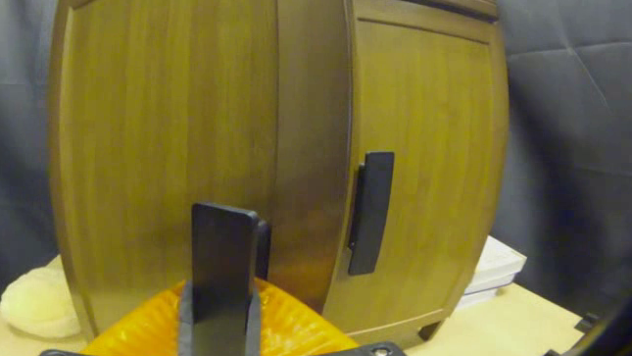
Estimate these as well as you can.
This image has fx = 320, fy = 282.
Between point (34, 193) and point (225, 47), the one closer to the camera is point (225, 47).
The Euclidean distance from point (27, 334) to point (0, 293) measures 63.8 centimetres.
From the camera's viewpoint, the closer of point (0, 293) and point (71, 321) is point (71, 321).
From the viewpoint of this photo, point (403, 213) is 37.6 centimetres away.
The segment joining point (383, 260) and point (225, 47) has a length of 34.1 centimetres.
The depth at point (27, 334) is 33.5 centimetres.
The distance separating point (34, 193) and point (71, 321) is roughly 56.6 centimetres.
